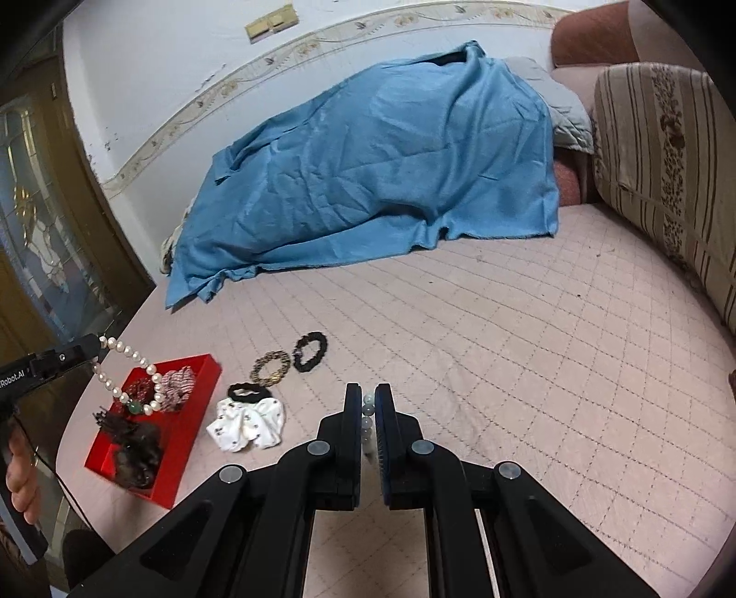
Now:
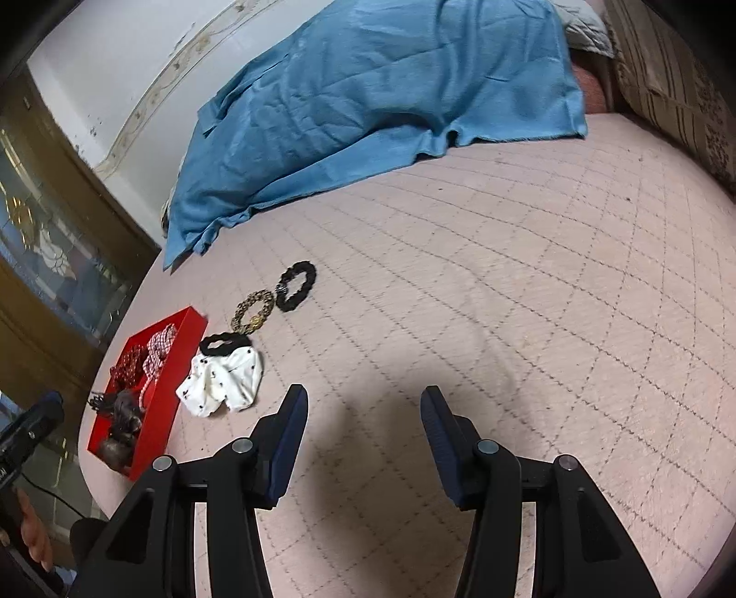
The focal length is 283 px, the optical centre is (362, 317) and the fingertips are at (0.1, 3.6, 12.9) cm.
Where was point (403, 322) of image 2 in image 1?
[400, 389]
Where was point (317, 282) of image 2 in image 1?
[328, 351]
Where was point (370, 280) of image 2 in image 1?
[373, 355]
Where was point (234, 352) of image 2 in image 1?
[262, 401]
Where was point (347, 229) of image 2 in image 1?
[352, 309]
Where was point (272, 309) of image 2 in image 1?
[289, 368]
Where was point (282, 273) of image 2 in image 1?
[297, 339]
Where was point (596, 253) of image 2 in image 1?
[544, 342]
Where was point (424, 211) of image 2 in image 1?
[416, 301]
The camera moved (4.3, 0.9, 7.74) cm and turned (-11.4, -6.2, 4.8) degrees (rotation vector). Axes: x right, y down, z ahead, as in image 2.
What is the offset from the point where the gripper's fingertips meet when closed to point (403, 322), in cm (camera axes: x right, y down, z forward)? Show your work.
Same point in image 1: (400, 389)
Lens distortion: small
Corrected for the turn = (400, 389) rotated by (11.4, 6.2, -4.8) degrees = (434, 327)
Parallax in x = 434 − 403 = 31 px
Pixels from centre = 434 − 362 = 72 px
Depth = (focal length × move right − pixels from centre × move ahead) / parallax = (283 × 4.3 − 72 × 7.74) / 31 = (1216.9 − 557.28) / 31 = 659.62 / 31 = 21.3 cm
Right of the camera = (x − centre x) × depth / focal length = (403 − 362) × 21.3 / 283 = 3.1 cm
Down from the camera = (y − centre y) × depth / focal length = (322 − 317) × 21.3 / 283 = 0.4 cm
Offset = (right, down, depth) − fingertips = (3.1, 0.4, 21.3) − (0.1, 3.6, 12.9) = (3.0, -3.2, 8.4) cm
Is that point where the fingertips would close? no
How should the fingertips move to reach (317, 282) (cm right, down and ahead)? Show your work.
Same point in image 1: (328, 351)
Lens distortion: small
Corrected for the turn = (328, 351) rotated by (11.4, 6.2, -4.8) degrees = (360, 296)
Parallax in x = 360 − 317 = 43 px
Pixels from centre = 360 − 362 = -2 px
Depth = (focal length × move right − pixels from centre × move ahead) / parallax = (283 × 4.3 − (-2) × 7.74) / 43 = (1216.9 − (-15.48)) / 43 = 1232.38 / 43 = 28.7 cm
Right of the camera = (x − centre x) × depth / focal length = (317 − 362) × 28.7 / 283 = -4.6 cm
Down from the camera = (y − centre y) × depth / focal length = (282 − 317) × 28.7 / 283 = -3.5 cm
Offset = (right, down, depth) − fingertips = (-4.6, -3.5, 28.7) − (0.1, 3.6, 12.9) = (-4.7, -7.1, 15.8) cm
Is that point where the fingertips would close? no
